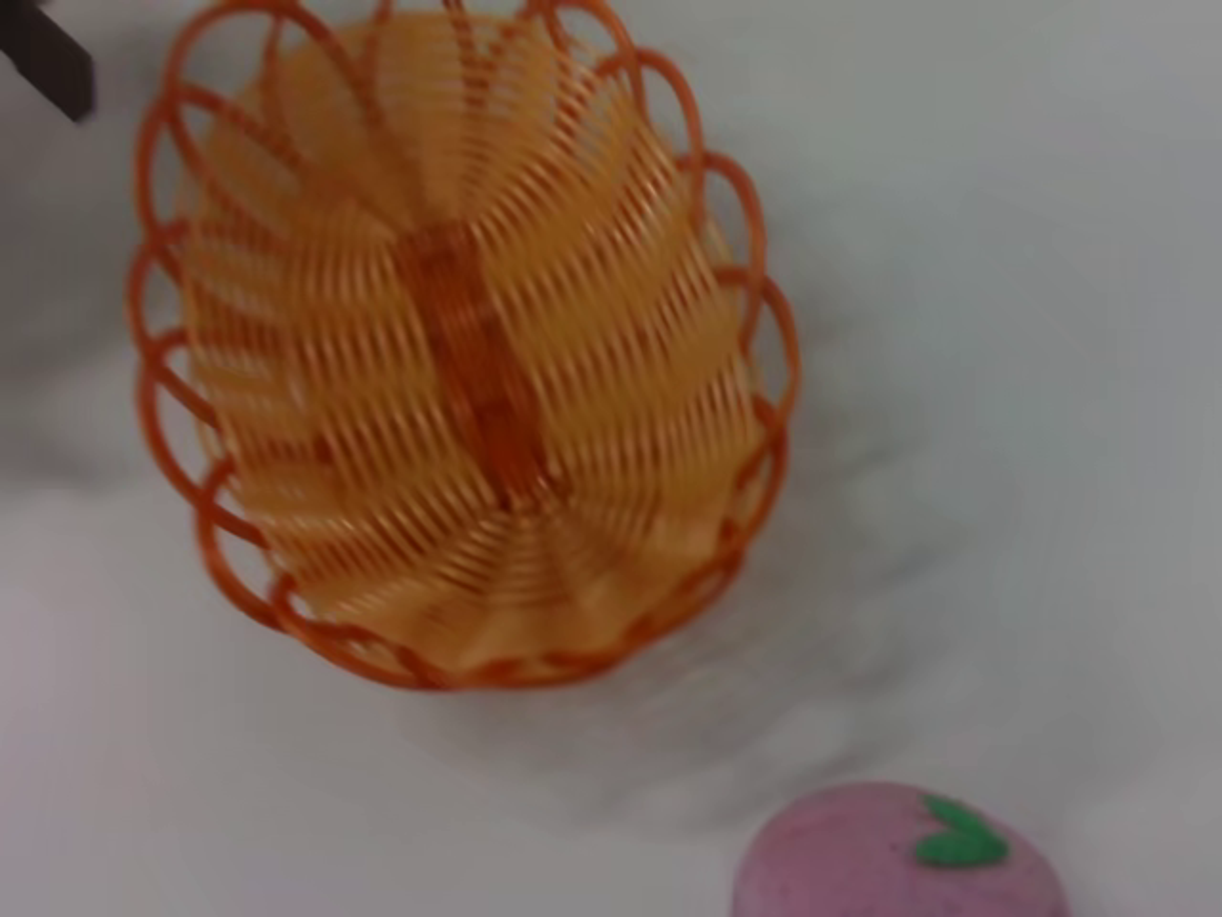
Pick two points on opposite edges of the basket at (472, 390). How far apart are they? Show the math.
Real size ≈ 13.8 cm
Edges: (138, 344), (797, 344)
Size in the image = 797 − 138 = 659 px
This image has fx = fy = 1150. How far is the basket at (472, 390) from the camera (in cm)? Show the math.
Depth = focal length × real size ÷ size in the image = 1150 × 13.8 ÷ 659 = 24.1 cm
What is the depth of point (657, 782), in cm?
22.8
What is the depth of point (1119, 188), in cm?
27.9
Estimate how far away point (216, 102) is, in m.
0.258
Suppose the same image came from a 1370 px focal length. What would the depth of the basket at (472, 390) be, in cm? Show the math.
Depth = focal length × real size ÷ size in the image = 1370 × 13.8 ÷ 659 = 28.7 cm
